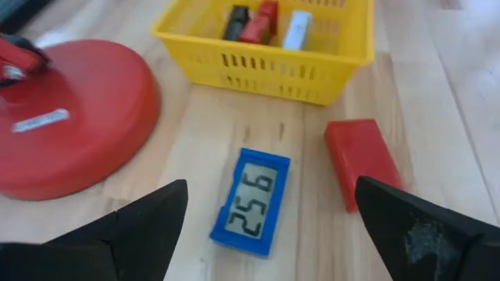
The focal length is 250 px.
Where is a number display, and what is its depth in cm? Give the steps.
Pixel: (251, 201)
Opposite edges: (238, 248), (265, 153)
Apparent size = sqrt((265 - 238)**2 + (248 - 153)**2) = 99 px
True size ~ 6.1 cm
Distance = focal length * true size / apparent size = 250 * 6.1 / 99 = 15.4 cm
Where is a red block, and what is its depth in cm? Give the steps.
Pixel: (364, 161)
Opposite edges: (335, 169), (389, 152)
Apparent size = sqrt((389 - 335)**2 + (169 - 152)**2) = 57 px
True size ~ 3.6 cm
Distance = focal length * true size / apparent size = 250 * 3.6 / 57 = 15.8 cm
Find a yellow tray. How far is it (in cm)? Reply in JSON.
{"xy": [258, 66], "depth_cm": 17.7}
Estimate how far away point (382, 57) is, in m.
0.24
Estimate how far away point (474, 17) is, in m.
0.27
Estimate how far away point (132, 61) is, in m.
0.21
